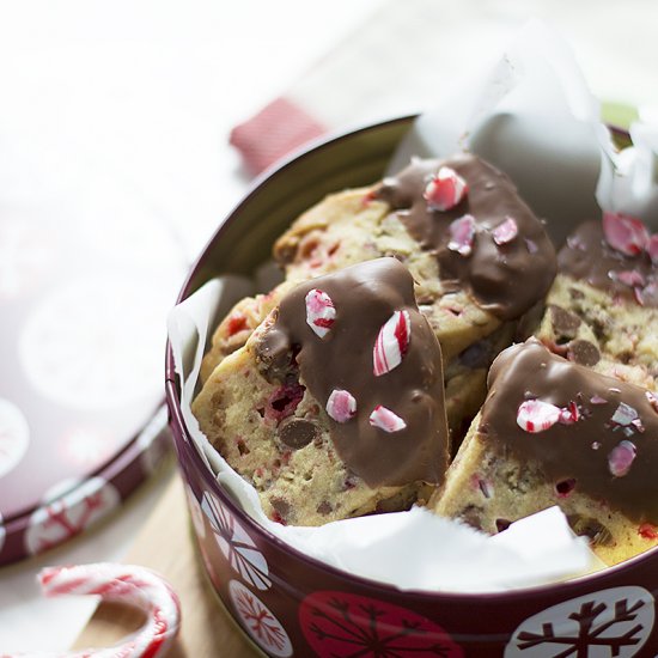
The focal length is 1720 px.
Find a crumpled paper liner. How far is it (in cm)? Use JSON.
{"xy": [381, 531], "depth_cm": 46.2}
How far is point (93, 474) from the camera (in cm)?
61.4
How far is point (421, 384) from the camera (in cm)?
47.7
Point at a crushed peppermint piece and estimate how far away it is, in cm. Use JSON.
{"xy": [391, 342], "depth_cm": 47.6}
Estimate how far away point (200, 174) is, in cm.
76.3
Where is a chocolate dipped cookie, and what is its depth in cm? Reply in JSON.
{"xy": [442, 260], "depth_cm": 53.2}
